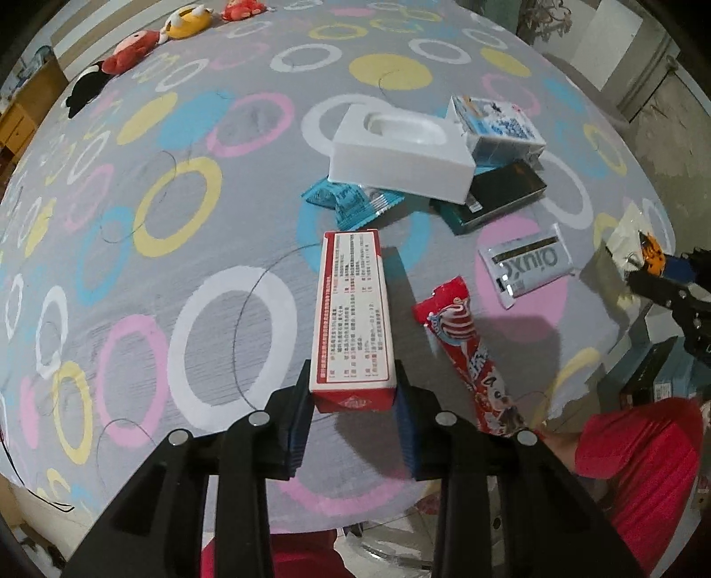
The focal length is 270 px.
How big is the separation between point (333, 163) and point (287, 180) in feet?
0.200

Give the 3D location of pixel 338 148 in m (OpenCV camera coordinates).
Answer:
(-0.009, -0.093, 0.149)

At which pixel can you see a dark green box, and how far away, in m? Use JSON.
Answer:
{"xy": [493, 195], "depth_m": 0.182}

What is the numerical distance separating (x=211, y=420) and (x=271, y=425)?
0.110 m

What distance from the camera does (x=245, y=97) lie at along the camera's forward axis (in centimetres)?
23.8

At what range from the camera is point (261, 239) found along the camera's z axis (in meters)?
0.186

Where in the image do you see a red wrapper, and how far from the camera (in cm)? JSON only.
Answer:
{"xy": [467, 347], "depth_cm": 13.9}

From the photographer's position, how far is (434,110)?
23.1cm

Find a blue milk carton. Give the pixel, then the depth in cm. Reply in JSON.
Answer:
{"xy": [497, 124], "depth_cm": 17.9}

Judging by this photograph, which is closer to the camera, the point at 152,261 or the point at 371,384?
the point at 371,384

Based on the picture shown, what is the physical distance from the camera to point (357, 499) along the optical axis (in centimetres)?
14.6

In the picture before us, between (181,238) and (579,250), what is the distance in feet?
1.156

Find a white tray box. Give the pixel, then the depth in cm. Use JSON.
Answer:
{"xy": [400, 155], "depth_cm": 14.9}

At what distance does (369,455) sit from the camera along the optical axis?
150 millimetres

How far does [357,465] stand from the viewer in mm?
149

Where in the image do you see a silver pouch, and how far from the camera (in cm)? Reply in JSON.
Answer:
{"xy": [526, 266], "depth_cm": 16.5}

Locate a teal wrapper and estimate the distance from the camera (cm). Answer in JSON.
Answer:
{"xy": [350, 200], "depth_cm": 16.8}

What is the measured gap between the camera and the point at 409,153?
14.7 centimetres

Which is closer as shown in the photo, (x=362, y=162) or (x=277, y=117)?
(x=362, y=162)

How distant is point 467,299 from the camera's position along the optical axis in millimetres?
163

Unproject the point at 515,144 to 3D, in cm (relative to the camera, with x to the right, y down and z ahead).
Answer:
(14.3, -13.6, 17.9)

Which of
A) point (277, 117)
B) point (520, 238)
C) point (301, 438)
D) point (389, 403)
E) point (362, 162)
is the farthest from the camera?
point (277, 117)

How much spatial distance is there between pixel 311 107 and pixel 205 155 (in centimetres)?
11.8
